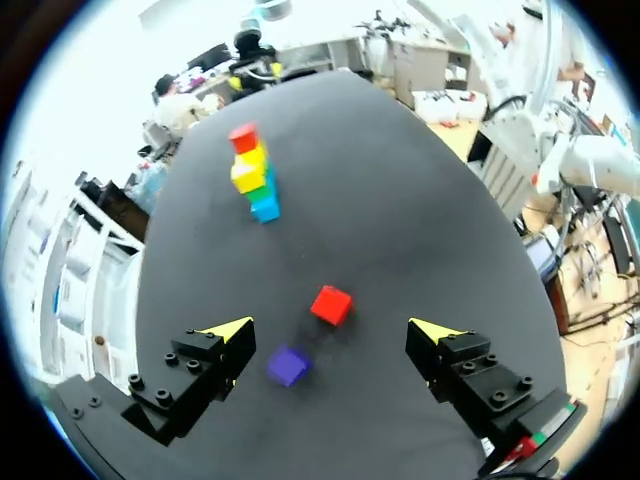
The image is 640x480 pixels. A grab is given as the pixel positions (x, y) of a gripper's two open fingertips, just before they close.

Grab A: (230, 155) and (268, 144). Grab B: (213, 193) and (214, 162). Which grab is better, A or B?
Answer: A

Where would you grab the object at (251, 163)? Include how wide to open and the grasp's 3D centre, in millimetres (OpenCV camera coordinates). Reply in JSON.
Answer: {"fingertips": [[224, 183], [279, 164]], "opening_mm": 85, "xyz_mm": [-107, -97, 260]}

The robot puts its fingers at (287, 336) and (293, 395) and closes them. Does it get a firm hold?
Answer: Yes

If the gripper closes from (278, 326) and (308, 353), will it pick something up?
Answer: No

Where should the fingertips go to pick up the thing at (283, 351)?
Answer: [[276, 350], [313, 380]]

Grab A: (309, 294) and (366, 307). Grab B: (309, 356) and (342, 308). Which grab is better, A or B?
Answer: A

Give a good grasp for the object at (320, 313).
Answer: [[313, 298], [356, 319]]

